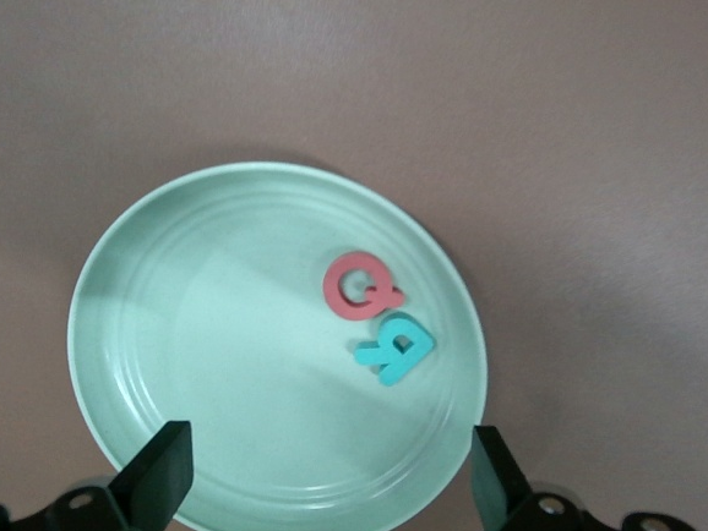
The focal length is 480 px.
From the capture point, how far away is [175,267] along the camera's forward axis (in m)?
0.235

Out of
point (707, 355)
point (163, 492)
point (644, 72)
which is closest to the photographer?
point (163, 492)

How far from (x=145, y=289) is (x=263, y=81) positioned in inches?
4.58

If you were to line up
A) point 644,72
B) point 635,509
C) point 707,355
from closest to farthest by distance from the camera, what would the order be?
point 644,72
point 707,355
point 635,509

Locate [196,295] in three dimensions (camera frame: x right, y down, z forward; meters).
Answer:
(-0.079, 0.015, 0.240)

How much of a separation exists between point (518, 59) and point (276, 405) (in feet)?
0.669

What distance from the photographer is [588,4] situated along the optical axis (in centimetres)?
19.7

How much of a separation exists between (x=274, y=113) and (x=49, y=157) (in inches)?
4.50

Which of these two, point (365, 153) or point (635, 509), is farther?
point (635, 509)

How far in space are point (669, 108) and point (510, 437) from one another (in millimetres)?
176

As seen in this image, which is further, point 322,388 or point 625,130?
point 322,388

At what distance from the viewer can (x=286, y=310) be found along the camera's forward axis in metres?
0.238

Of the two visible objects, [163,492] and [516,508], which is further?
[163,492]

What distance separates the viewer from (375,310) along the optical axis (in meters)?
0.225

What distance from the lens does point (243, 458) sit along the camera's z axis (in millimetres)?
258

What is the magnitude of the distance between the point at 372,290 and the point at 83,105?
162 millimetres

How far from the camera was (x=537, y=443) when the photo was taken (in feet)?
0.821

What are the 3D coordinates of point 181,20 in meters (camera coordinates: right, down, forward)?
(-0.076, -0.109, 0.212)

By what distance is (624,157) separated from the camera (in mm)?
211

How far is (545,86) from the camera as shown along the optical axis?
206 mm

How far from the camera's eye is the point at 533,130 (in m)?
0.211

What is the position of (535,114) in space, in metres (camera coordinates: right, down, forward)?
(0.081, -0.067, 0.209)
